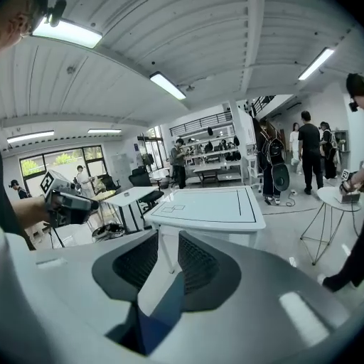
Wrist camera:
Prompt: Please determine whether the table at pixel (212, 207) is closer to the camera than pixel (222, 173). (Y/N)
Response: Y

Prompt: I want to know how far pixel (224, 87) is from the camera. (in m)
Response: Somewhere near 2.368 m.

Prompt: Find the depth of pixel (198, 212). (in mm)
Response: Maybe 726 mm.

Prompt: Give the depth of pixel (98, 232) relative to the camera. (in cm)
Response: Depth: 162.8 cm.

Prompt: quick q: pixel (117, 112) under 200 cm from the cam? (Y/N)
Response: N

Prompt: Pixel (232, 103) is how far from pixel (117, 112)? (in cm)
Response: It's about 356.0 cm.

